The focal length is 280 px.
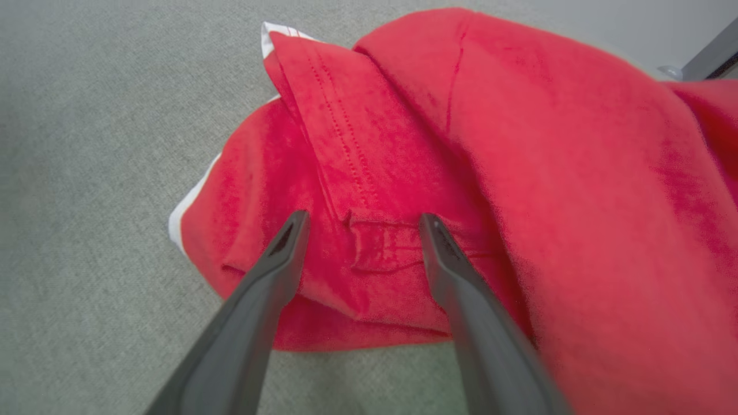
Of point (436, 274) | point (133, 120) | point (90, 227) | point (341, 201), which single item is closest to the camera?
point (436, 274)

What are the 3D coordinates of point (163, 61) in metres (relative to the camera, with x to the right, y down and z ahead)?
(-0.132, -0.092, 0.176)

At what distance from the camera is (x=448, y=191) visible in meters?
0.107

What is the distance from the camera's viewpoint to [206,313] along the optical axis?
0.380ft

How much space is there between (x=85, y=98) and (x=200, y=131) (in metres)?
0.087

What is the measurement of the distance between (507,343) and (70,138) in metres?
0.233

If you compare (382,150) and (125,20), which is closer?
(382,150)

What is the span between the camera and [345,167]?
0.372 feet

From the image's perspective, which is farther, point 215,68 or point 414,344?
point 215,68

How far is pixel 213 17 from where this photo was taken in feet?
0.649

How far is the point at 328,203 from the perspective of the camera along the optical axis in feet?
0.367

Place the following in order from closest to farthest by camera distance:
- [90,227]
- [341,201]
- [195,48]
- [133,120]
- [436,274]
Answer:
[436,274] → [341,201] → [90,227] → [133,120] → [195,48]

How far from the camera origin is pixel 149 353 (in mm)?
111

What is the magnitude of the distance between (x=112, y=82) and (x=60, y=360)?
15.8 centimetres

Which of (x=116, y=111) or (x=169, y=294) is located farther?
(x=116, y=111)

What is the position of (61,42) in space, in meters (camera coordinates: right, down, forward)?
(-0.222, -0.117, 0.189)

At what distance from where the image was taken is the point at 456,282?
0.076m

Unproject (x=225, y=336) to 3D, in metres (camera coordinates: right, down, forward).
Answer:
(-0.032, 0.029, 0.061)

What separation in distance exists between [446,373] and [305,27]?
22.1 cm

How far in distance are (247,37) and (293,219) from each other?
0.523ft

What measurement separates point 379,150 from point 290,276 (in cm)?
6.1

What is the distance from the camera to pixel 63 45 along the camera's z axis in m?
0.188

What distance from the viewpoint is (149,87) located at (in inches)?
6.56
